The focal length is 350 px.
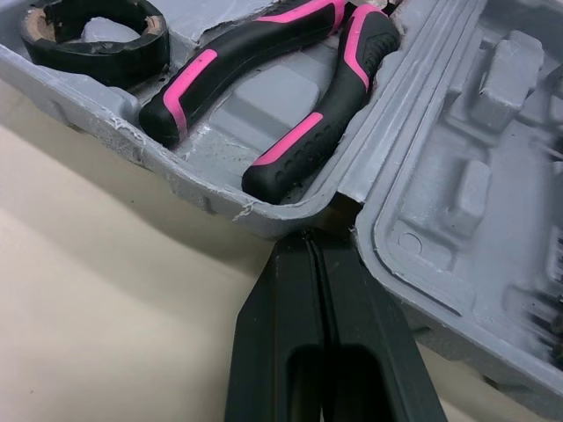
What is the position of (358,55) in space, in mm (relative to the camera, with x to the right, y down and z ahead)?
(26, -53, 117)

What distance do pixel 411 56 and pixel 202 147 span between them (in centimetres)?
8.6

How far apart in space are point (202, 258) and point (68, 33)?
0.08m

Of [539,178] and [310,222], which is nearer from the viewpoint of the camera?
[310,222]

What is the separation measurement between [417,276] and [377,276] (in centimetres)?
1.0

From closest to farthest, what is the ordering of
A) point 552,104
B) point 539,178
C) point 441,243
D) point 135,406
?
point 135,406, point 441,243, point 539,178, point 552,104

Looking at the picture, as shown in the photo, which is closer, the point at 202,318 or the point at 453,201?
the point at 202,318

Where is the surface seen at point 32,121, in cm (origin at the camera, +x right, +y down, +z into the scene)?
(-7.4, -2.6, 10.1)

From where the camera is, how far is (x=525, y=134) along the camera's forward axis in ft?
0.46

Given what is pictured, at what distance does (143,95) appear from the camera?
0.11 m

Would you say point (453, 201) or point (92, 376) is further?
point (453, 201)

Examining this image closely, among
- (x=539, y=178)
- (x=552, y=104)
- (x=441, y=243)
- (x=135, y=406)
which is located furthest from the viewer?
(x=552, y=104)

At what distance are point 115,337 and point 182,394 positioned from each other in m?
0.02

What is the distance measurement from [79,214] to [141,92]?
0.04m

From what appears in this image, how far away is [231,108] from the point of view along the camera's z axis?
0.360 feet

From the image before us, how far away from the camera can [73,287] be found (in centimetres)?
8.5

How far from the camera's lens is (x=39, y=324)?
7.9cm

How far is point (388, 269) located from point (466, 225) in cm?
4.5

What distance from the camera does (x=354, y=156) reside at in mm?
92

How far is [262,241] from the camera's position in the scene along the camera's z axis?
9.9cm

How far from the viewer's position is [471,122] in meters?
0.13

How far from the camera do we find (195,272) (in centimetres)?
9.2

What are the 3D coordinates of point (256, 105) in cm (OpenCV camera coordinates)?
(-0.8, -3.3, 10.9)
